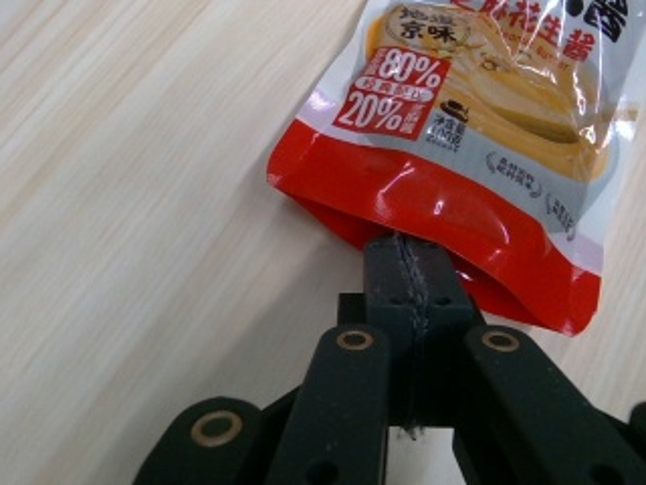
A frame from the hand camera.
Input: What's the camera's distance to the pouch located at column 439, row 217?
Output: 91 millimeters
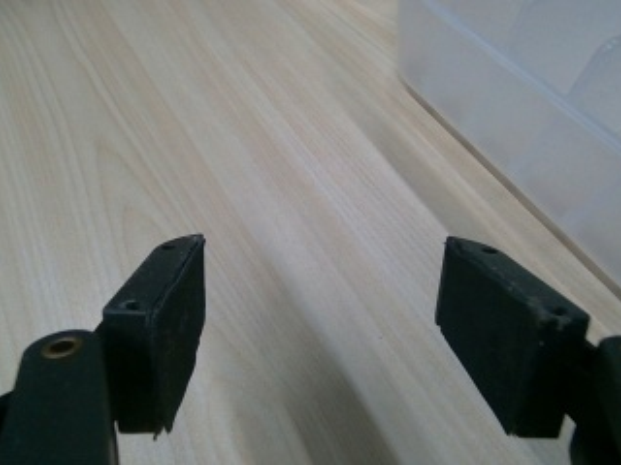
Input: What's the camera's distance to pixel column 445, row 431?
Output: 128 millimeters
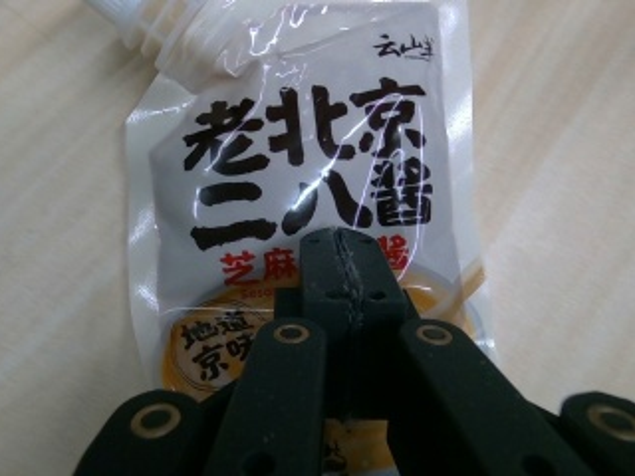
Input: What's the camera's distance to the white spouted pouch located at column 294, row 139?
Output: 94 millimeters
